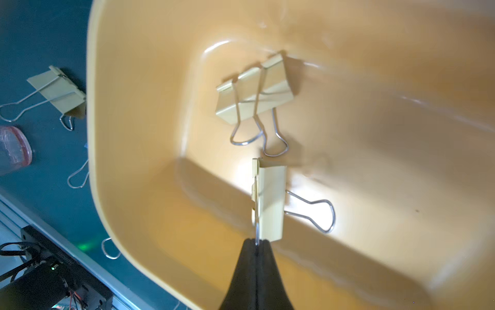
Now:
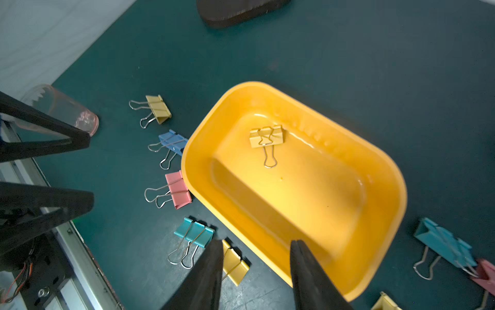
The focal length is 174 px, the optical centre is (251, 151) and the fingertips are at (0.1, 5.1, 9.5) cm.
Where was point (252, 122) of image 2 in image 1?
[220, 61]
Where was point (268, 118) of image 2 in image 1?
[249, 42]
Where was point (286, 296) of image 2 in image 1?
out of view
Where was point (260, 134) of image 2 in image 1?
[237, 97]
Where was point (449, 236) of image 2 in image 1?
out of view
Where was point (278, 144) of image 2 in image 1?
[283, 103]
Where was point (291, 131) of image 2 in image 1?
[311, 59]
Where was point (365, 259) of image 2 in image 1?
out of view
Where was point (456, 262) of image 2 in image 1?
out of view
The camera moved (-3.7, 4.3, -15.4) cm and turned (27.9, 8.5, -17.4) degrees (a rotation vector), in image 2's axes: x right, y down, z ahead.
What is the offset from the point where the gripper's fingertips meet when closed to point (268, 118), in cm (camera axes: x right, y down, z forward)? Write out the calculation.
In image 1: (249, 42)
Lens distortion: small
Corrected for the turn = (249, 42) rotated by (-27.9, -8.5, 17.4) degrees = (241, 137)
Parallax in x = 241 - 268 = -27 px
Pixels from centre = 241 - 251 = -10 px
Depth = (focal length × move right - pixels from centre × move ahead) / parallax = (174 × (-3.7) - (-10) × (-15.4)) / (-27) = (-643.8 - 154) / (-27) = -797.8 / (-27) = 29.5 cm
Right of the camera ≈ 2.9 cm
Down from the camera ≈ -5.2 cm
Offset = (right, down, depth) - fingertips = (2.9, -5.2, 29.5) - (0.1, 5.1, 9.5) = (2.8, -10.3, 20.0) cm
If I closed now, would that point be between the fingertips? no
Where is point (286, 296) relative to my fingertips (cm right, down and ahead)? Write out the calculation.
In image 1: out of view, so can't triangulate
Estimated depth ≈ 22.4 cm
Right of the camera ≈ 4.4 cm
Down from the camera ≈ 17.4 cm
Offset = (right, down, depth) - fingertips = (4.4, 17.4, 22.4) - (0.1, 5.1, 9.5) = (4.3, 12.3, 12.9) cm
If I closed now, would that point be between the fingertips? no
